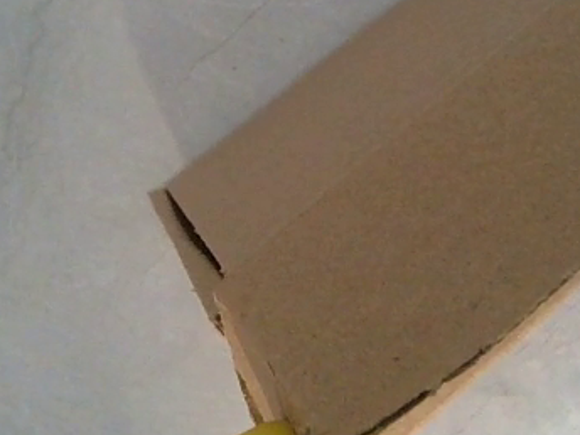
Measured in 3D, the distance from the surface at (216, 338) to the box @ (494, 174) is 18 cm.
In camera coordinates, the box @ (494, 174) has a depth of 9 cm.
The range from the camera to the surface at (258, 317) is 9 cm.
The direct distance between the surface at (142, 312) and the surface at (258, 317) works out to 17 cm.
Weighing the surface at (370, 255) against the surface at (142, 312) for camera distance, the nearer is the surface at (370, 255).
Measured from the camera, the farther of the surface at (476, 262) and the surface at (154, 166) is the surface at (154, 166).
